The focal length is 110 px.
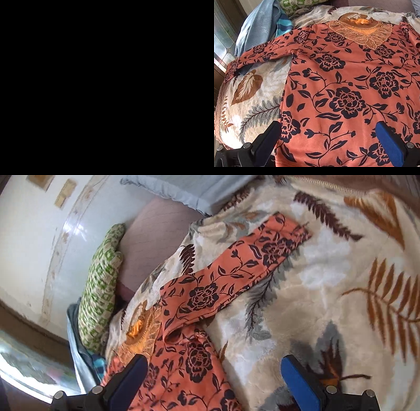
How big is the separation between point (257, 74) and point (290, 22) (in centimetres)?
31.0

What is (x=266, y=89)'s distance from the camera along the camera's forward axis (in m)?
0.298

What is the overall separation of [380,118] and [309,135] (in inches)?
5.83

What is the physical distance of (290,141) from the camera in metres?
0.207

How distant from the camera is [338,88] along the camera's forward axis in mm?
242

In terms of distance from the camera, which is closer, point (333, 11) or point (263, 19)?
point (263, 19)

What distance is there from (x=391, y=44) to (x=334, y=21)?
0.819 feet

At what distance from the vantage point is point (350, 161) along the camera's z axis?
0.169 meters

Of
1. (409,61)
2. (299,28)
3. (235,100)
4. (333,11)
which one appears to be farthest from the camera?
(333,11)

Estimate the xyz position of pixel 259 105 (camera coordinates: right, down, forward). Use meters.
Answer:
(-0.161, 0.058, 0.276)

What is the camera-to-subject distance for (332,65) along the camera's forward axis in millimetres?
279

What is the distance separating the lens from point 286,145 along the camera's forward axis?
204 mm

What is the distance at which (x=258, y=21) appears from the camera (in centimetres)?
43.8

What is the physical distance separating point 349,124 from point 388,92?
11.7 centimetres

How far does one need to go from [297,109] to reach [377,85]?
190 mm

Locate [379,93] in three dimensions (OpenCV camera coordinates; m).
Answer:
(0.136, 0.020, 0.216)

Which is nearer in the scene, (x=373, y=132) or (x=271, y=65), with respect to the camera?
(x=373, y=132)

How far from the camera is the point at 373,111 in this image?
0.199m

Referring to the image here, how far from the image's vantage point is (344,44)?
1.093 ft

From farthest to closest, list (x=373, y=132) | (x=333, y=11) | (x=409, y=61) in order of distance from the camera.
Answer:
(x=333, y=11), (x=409, y=61), (x=373, y=132)

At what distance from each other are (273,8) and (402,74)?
0.603m

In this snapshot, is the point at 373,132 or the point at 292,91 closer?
the point at 373,132

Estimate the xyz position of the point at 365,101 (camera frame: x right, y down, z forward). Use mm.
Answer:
(101, 38, 214)
